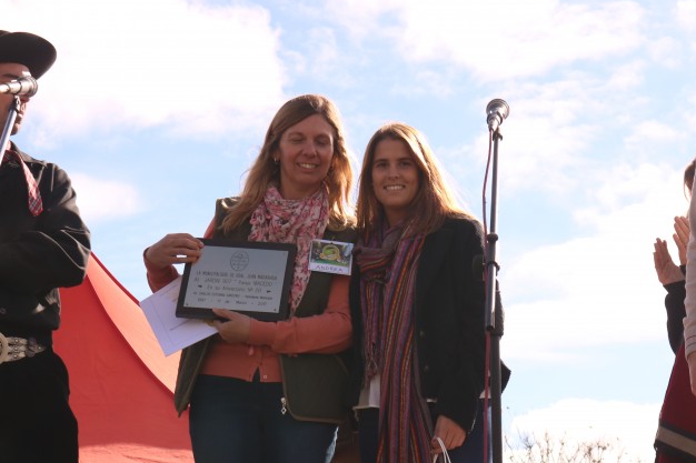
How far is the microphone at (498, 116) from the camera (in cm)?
304.9
